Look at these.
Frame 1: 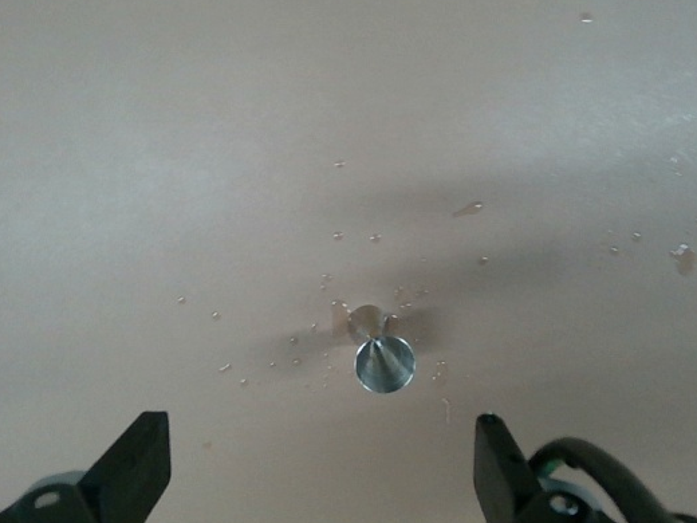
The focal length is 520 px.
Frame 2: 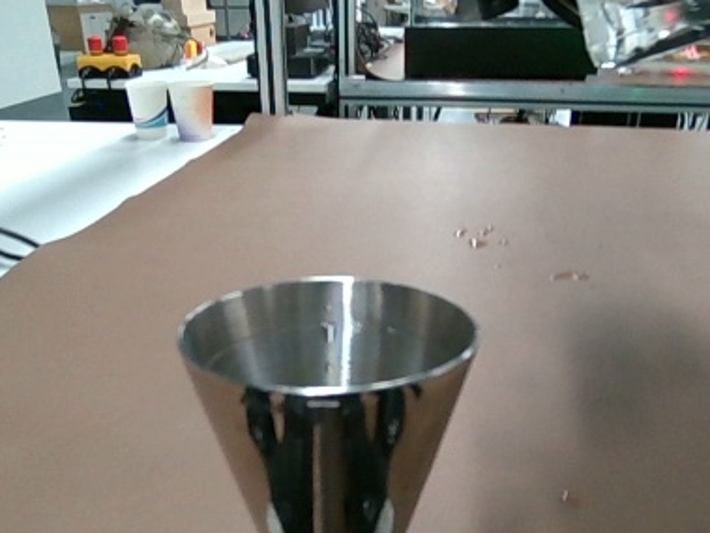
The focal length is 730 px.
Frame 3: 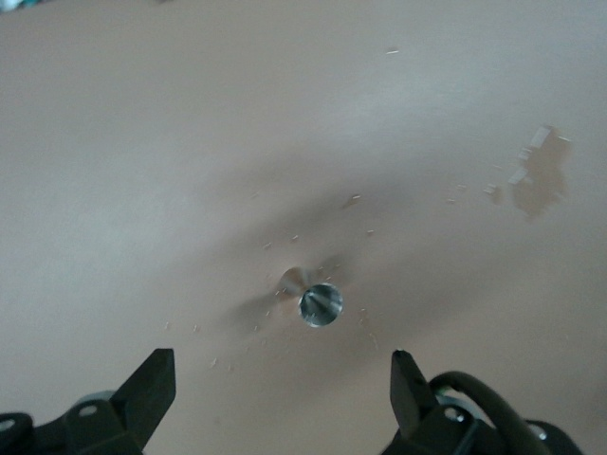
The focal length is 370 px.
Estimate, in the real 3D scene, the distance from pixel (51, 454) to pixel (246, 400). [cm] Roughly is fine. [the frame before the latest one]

32 centimeters.

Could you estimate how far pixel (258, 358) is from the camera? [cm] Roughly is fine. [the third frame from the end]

52 centimeters.

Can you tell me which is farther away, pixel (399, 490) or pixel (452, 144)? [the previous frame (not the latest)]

Pixel (452, 144).

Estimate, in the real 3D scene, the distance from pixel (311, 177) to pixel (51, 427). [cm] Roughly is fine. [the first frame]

35 centimeters.

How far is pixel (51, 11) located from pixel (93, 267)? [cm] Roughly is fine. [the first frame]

23 centimeters.

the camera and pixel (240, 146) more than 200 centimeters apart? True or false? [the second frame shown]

False.

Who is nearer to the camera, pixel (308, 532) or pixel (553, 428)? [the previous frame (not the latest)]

Pixel (308, 532).

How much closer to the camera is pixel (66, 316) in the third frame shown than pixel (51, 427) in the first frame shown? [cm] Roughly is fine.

7 centimeters.

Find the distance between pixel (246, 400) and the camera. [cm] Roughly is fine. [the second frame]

10 centimeters.

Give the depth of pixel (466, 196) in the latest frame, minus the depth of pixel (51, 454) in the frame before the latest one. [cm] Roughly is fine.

19 centimeters.

